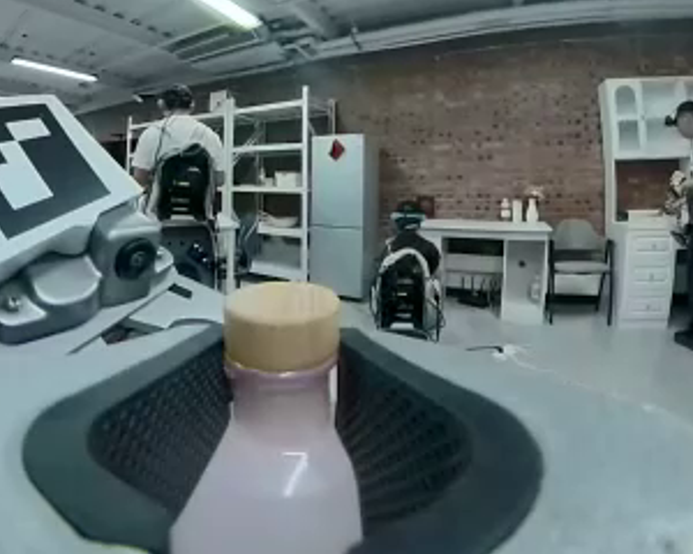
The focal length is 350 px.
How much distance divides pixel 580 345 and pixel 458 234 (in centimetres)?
123.1

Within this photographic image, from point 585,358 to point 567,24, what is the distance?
270.0 centimetres

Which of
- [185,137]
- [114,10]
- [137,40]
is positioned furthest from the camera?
[137,40]

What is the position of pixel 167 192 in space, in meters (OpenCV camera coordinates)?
(-0.898, -0.383, 1.570)

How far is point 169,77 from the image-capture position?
3941 millimetres

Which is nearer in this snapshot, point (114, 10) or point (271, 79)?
point (114, 10)

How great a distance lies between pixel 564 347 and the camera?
7.551 ft

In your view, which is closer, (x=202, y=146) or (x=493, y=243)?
(x=202, y=146)

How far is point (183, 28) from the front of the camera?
2886mm

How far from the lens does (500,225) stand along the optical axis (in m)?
2.893

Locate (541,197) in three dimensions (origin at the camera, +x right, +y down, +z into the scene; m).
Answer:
(1.765, -0.611, 2.944)

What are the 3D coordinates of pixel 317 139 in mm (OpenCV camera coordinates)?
(-249, -1240, 2996)

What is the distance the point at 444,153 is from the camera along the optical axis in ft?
10.331

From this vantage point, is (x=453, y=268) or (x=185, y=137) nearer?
(x=185, y=137)

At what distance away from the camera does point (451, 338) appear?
8.456 ft

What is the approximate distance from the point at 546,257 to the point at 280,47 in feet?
10.507

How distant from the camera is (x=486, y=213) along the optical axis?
10.369ft

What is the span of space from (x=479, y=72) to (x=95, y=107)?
227.45 inches

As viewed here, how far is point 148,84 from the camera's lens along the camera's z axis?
407.8cm

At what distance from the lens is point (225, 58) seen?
3.300 metres

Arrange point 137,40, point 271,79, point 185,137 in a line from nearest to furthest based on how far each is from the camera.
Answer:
1. point 185,137
2. point 137,40
3. point 271,79

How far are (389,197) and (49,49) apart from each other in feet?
15.594

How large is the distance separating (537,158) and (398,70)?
1589 millimetres
